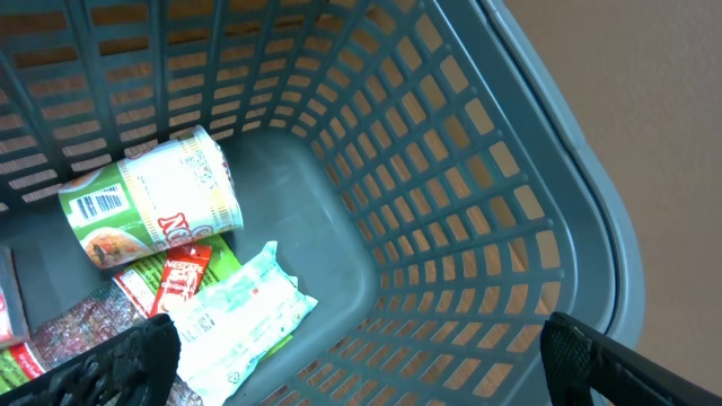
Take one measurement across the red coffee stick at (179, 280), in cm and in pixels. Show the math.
Real size: about 3.0 cm
Edge pixels: (162, 275), (199, 286)
Size in the image = sqrt((199 - 162)^2 + (286 - 275)^2) = 39 px
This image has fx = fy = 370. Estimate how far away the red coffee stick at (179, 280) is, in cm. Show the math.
Depth = focal length * real size / size in the image = 370 * 3.0 / 39 = 28.5 cm
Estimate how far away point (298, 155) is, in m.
0.411
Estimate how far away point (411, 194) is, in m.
0.325
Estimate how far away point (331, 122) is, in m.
0.358
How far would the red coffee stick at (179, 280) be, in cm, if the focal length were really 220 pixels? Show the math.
Depth = focal length * real size / size in the image = 220 * 3.0 / 39 = 16.9 cm
